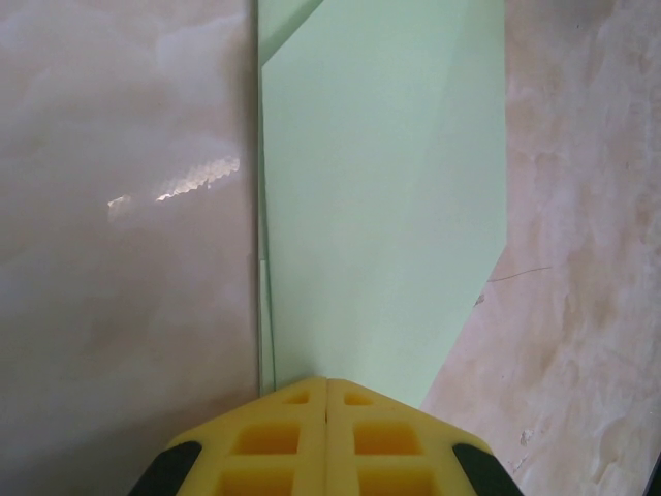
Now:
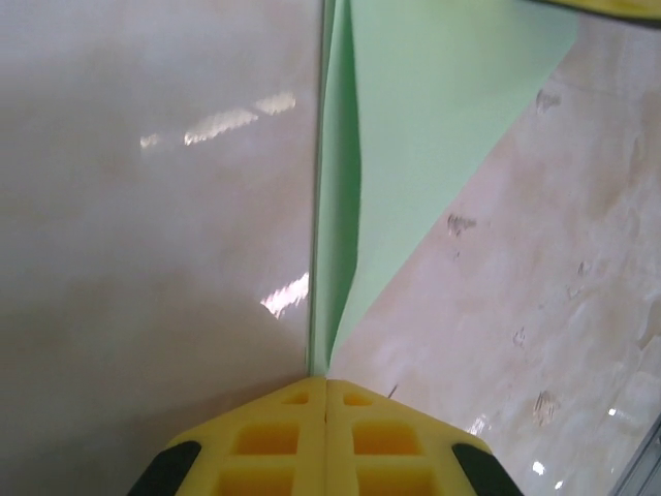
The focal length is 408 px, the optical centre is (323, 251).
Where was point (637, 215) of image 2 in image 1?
[576, 363]
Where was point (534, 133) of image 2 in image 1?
[459, 340]
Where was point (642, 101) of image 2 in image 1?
[567, 263]
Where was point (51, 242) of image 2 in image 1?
out of view
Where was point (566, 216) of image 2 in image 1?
[501, 398]
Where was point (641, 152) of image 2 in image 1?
[572, 307]
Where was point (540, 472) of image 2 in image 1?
out of view
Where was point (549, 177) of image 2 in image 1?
[480, 371]
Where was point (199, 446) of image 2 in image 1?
on the gripper
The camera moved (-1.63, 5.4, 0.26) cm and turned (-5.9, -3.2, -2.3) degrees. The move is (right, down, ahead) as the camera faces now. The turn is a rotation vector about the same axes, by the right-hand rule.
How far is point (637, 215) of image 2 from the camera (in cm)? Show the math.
Same point in image 1: (576, 363)
Lens distortion: small
Without the rotation = (576, 363) rotated by (5.9, 3.2, 2.3) degrees = (598, 333)
Disparity in y = 333 − 215 = 118 px
Pixels from centre = 333 − 251 = 82 px
Depth = (focal length × move down − pixels from centre × move ahead) ÷ disparity = (408 × 5.4 − 82 × 0.26) ÷ 118 = (2203.2 − 21.32) ÷ 118 = 2181.88 ÷ 118 = 18.5 cm
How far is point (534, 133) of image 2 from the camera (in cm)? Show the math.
Same point in image 1: (459, 340)
Lens distortion: small
Without the rotation = (459, 340) rotated by (5.9, 3.2, 2.3) degrees = (479, 304)
Disparity in y = 304 − 133 = 171 px
Pixels from centre = 304 − 251 = 53 px
Depth = (focal length × move down − pixels from centre × move ahead) ÷ disparity = (408 × 5.4 − 53 × 0.26) ÷ 171 = (2203.2 − 13.78) ÷ 171 = 2189.42 ÷ 171 = 12.8 cm
